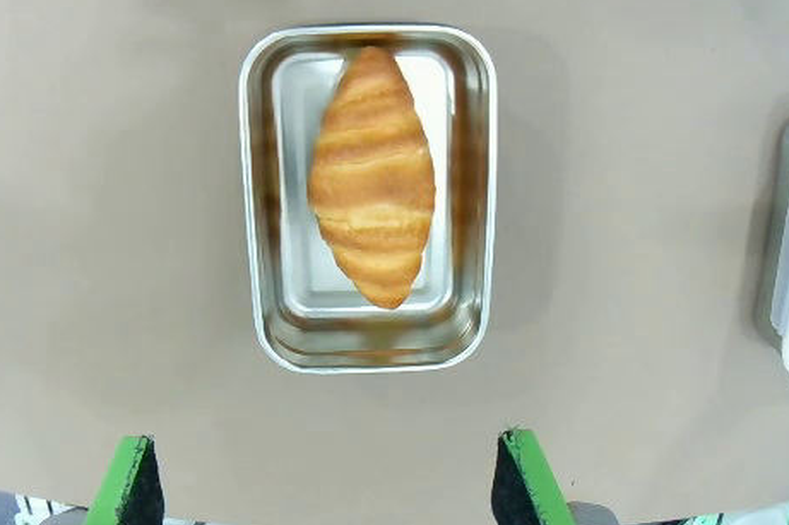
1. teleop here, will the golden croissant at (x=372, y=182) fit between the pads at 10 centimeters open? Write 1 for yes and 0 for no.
1
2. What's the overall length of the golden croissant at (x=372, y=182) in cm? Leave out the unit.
12.5
